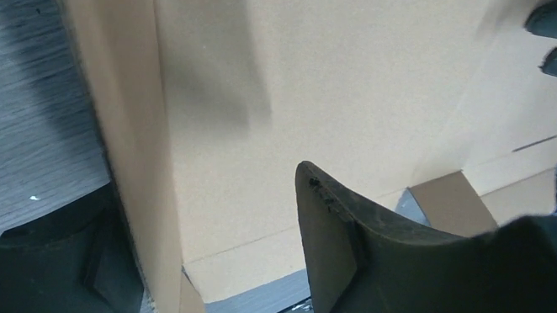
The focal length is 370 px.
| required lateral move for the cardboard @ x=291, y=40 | right |
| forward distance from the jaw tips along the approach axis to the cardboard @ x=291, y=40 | 0.034 meters |
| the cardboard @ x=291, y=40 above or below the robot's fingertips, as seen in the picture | above |
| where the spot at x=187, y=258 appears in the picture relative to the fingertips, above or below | below |
